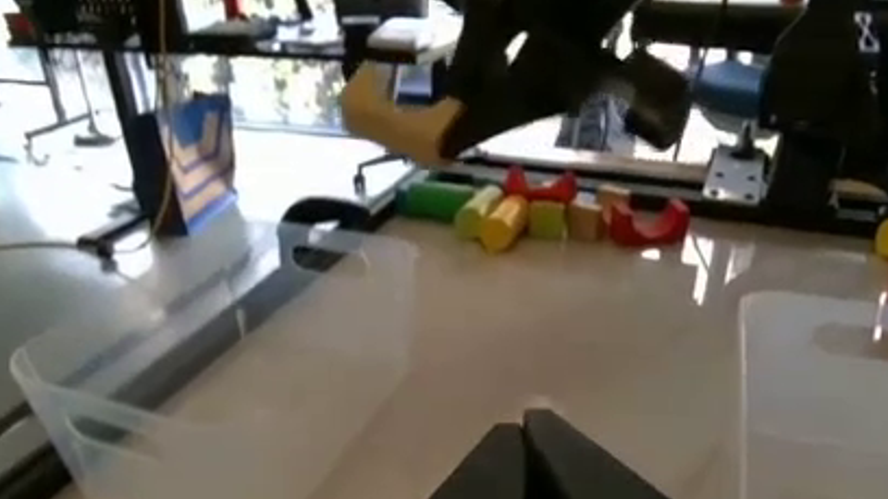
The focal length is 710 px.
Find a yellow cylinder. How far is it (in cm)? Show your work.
Pixel: (503, 227)
Edges: (486, 247), (524, 201)
Size in pixels = sqrt((524 - 486)**2 + (247 - 201)**2) = 60 px
Real size ~ 5.5 cm
Depth = focal length * real size / size in pixels = 710 * 5.5 / 60 = 65.1 cm
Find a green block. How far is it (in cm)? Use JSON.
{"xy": [547, 212], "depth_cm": 62.6}
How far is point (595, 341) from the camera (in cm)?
48.4
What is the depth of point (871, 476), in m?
0.363
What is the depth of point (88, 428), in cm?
31.8
